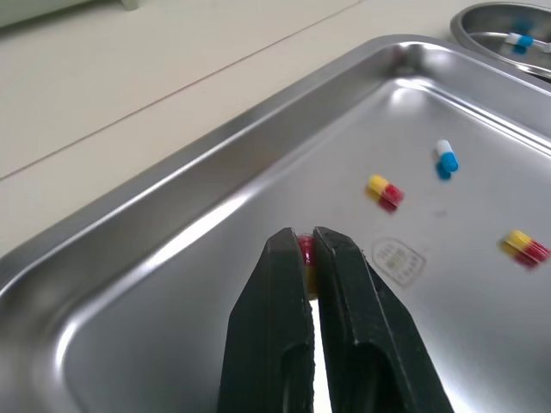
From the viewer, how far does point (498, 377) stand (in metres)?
0.124

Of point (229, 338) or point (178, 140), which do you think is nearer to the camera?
point (229, 338)

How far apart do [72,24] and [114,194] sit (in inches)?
8.45

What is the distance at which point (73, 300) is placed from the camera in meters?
0.126

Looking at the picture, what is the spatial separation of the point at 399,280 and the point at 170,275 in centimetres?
9.8

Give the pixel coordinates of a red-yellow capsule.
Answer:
(306, 256)

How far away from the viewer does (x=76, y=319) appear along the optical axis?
12.5 cm

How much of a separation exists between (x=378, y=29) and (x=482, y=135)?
135 millimetres

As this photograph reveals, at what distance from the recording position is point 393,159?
19.0 centimetres

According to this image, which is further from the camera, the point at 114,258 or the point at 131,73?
the point at 131,73

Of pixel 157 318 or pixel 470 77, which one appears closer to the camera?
pixel 157 318

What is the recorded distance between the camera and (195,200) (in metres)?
0.155

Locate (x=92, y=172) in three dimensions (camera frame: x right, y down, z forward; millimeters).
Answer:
(-97, -18, 177)

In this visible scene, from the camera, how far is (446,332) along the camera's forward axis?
0.133 meters

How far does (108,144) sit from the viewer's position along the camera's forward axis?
0.190 meters

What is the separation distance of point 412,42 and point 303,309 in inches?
8.83

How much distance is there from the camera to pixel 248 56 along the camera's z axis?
9.83 inches

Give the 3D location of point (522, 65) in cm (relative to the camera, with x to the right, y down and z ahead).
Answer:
(17.5, -10.1, 24.0)
